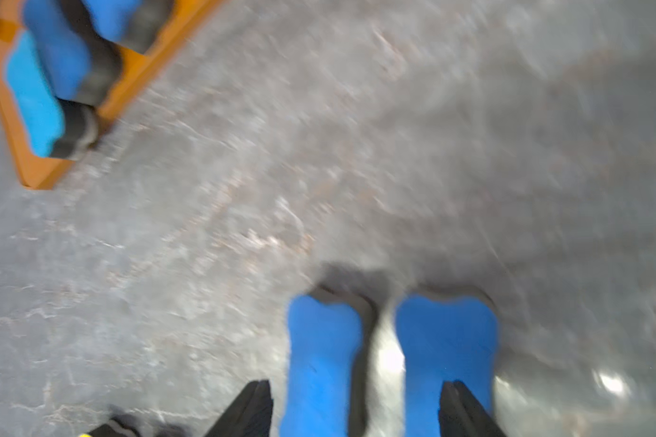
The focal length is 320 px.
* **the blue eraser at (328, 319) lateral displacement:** left: 1 centimeter
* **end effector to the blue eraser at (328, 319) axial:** 4 centimeters
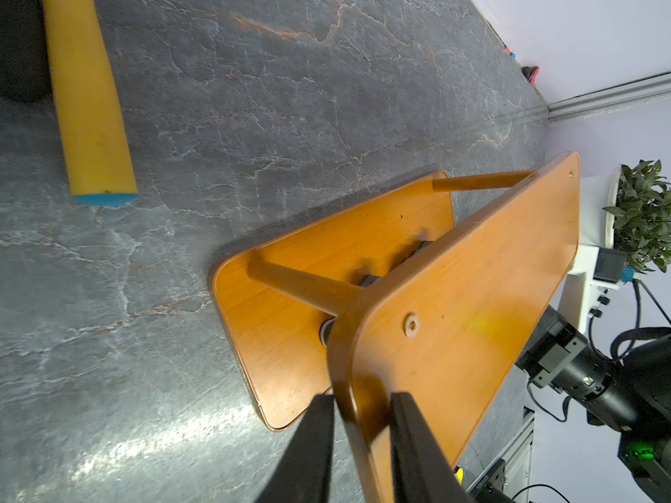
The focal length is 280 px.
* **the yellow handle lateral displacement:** left: 12 centimeters
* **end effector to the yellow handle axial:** 8 centimeters
